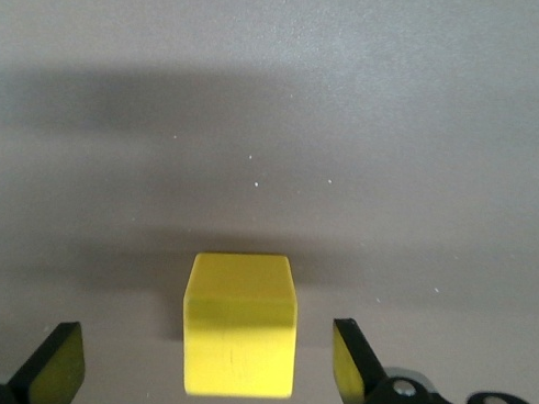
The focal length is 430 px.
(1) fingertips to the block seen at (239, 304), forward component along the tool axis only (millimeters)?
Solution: 25mm
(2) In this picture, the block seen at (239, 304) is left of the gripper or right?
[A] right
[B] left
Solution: A
